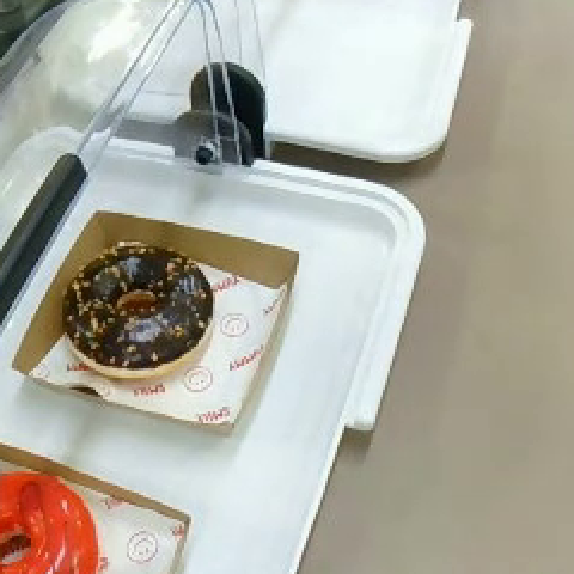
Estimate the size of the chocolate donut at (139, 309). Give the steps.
Physical size ≈ 9.1 cm
Opposite edges: (63, 309), (211, 309)
Size in pixels = 211 − 63 = 148 px
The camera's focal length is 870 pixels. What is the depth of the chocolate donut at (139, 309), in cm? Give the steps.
Depth = focal length × physical size ÷ size in pixels = 870 × 9.1 ÷ 148 = 53.5 cm
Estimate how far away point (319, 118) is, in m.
0.622
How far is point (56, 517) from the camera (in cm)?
45.0
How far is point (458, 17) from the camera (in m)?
0.689
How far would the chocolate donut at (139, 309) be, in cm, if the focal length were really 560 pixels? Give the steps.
Depth = focal length × physical size ÷ size in pixels = 560 × 9.1 ÷ 148 = 34.4 cm
